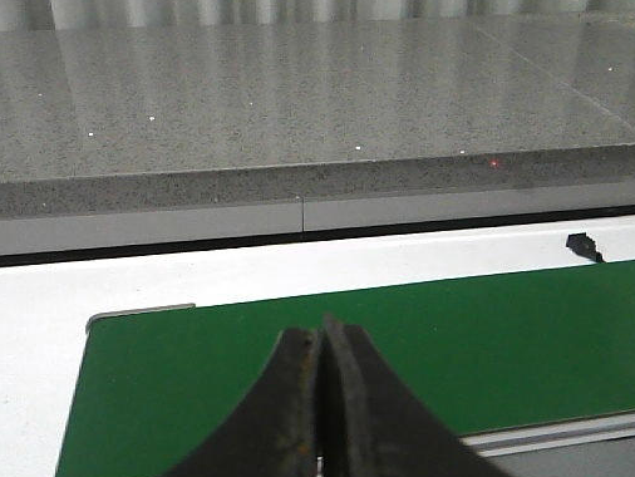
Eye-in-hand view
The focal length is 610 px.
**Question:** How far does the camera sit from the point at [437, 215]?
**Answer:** about 69.1 centimetres

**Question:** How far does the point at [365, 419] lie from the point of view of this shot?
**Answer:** about 8.3 centimetres

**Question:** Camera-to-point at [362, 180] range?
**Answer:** about 64.2 centimetres

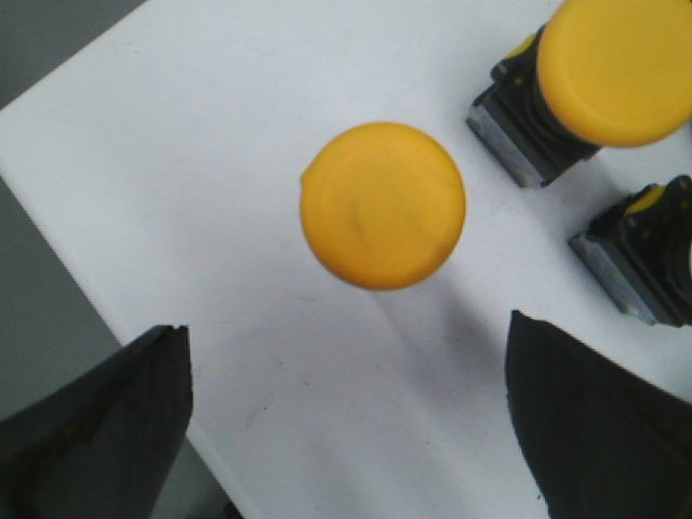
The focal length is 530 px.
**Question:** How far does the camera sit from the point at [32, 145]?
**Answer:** about 19.6 centimetres

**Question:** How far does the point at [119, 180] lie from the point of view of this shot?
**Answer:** about 19.5 centimetres

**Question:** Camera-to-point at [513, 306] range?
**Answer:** about 19.3 centimetres

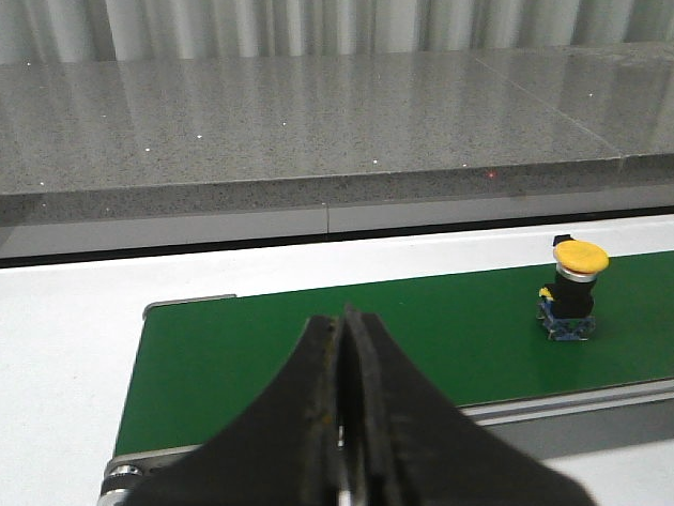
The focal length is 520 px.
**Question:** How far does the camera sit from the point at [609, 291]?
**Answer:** about 46.6 centimetres

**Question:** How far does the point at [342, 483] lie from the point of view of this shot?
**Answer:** about 10.3 centimetres

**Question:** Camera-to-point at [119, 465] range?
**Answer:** about 33.3 centimetres

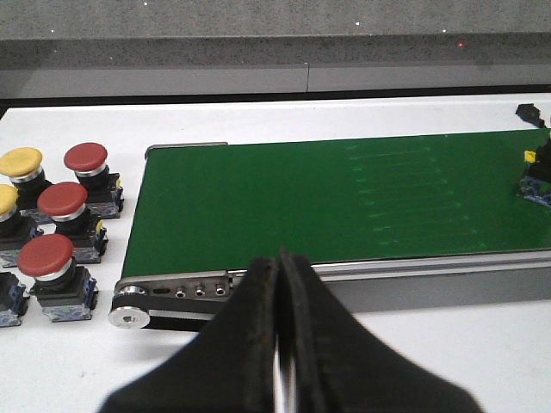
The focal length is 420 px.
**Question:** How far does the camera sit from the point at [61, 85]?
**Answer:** about 57.3 centimetres

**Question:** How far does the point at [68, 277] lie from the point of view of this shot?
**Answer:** about 32.6 centimetres

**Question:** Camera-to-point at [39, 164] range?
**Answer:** about 39.4 centimetres

